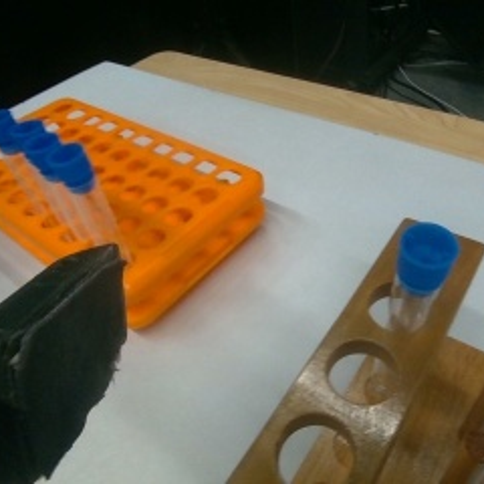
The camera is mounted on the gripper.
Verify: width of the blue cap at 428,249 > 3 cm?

nope

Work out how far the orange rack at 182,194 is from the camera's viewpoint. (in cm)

27.8 cm

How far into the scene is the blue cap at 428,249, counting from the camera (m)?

0.123 m

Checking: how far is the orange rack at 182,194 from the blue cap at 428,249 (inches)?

7.4 in

